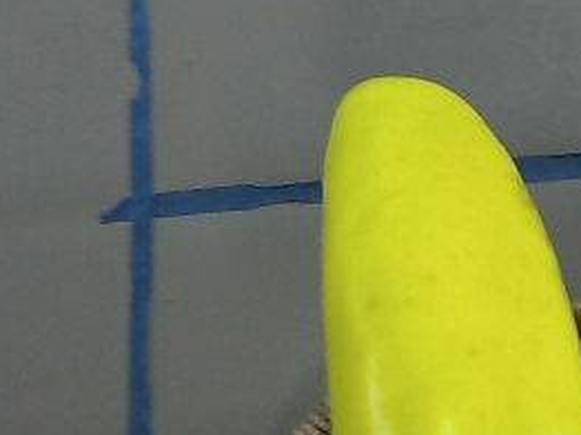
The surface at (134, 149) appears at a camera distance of 42 centimeters.
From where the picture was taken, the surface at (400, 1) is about 40 centimeters away.
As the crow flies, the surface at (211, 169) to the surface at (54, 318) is 8 centimeters.
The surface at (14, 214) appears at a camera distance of 43 centimeters.
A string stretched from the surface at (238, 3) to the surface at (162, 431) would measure 17 centimeters.
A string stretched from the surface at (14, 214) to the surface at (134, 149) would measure 6 centimeters.
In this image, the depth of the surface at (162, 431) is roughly 39 centimeters.
